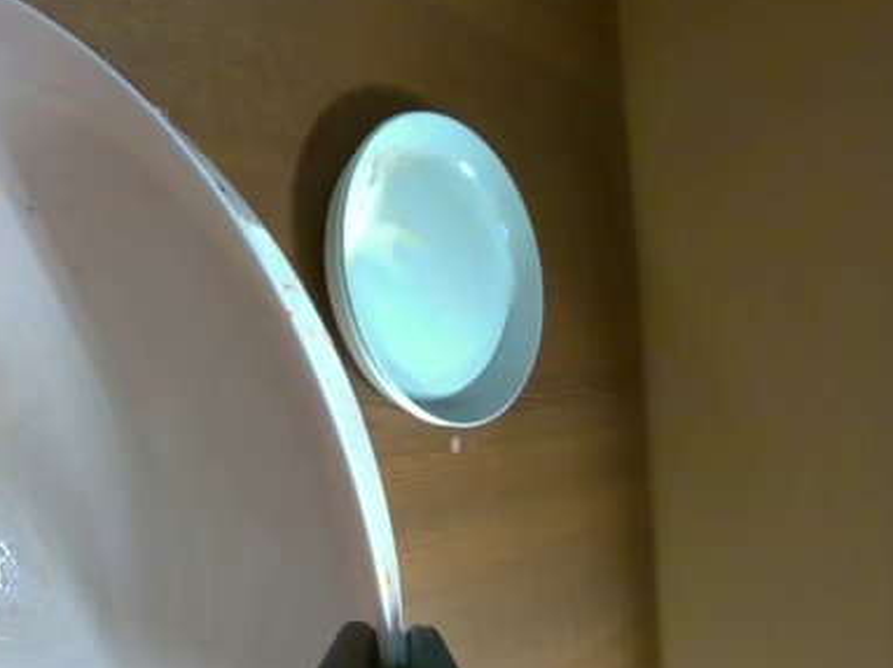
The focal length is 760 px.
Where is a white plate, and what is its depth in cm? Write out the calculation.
Location: (431, 269)
Opposite edges: (434, 115), (434, 421)
Size in pixels = 421 − 115 = 306 px
Real size ≈ 18.5 cm
Depth = focal length × real size ÷ size in pixels = 760 × 18.5 ÷ 306 = 45.9 cm
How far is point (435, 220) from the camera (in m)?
0.478
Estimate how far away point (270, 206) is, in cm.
38.7
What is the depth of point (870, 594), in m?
0.588
